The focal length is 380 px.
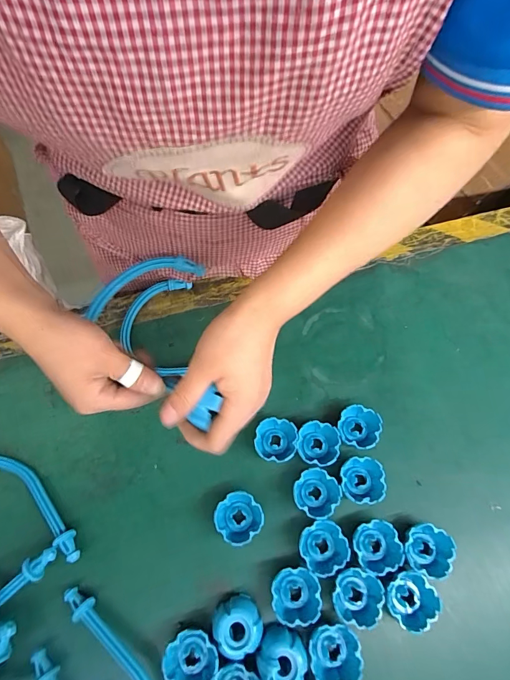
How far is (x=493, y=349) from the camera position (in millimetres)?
513

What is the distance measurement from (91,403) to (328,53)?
26.5 cm

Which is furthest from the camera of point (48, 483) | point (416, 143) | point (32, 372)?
point (32, 372)

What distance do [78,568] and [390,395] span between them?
0.403 metres

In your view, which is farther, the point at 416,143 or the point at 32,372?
the point at 32,372

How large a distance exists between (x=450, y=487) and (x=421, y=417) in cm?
8.4

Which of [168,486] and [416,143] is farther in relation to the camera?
[168,486]

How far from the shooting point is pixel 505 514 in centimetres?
42.7

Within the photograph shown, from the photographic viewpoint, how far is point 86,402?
28.6 centimetres

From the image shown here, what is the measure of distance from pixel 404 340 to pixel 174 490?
1.143ft

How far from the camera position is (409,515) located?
427mm

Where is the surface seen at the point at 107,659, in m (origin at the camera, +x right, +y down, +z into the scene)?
(-0.145, 0.313, 0.370)

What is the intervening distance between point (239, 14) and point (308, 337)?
0.388 meters

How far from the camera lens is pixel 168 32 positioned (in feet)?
0.508

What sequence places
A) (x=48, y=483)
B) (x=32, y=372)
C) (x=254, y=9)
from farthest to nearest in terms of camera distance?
1. (x=32, y=372)
2. (x=48, y=483)
3. (x=254, y=9)

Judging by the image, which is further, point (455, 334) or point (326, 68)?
point (455, 334)

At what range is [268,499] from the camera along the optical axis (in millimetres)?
428

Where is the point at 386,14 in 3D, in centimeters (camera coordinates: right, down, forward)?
(5.3, -13.2, 15.3)

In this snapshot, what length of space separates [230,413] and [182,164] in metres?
0.174

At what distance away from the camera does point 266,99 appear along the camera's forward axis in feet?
0.588

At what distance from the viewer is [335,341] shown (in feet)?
1.659

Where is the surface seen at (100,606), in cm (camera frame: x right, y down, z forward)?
(-15.5, 26.7, 37.8)

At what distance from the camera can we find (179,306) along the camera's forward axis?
522mm
